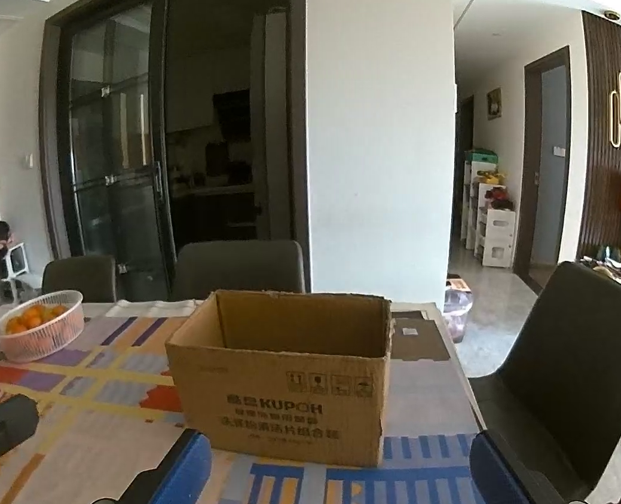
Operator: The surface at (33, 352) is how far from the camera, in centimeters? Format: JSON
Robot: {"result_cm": 60.7}
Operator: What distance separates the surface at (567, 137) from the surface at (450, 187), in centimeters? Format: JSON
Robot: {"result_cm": 159.9}
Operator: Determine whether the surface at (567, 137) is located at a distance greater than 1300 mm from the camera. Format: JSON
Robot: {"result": true}
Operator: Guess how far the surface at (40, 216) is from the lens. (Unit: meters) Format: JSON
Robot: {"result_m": 1.770}
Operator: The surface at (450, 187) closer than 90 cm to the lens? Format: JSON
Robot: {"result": false}
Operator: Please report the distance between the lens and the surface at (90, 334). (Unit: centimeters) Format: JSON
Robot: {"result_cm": 72.1}
